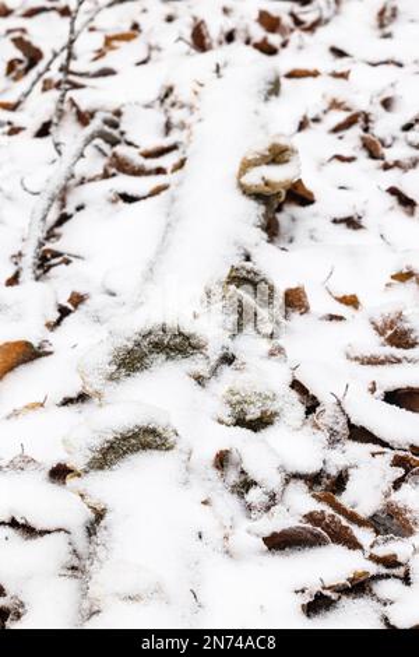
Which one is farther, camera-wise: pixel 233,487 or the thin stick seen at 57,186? The thin stick seen at 57,186
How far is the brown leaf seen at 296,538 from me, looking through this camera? 77.4 cm
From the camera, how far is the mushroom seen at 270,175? 103.3 cm
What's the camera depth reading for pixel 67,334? 96.0 cm
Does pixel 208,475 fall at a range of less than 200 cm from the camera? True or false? True
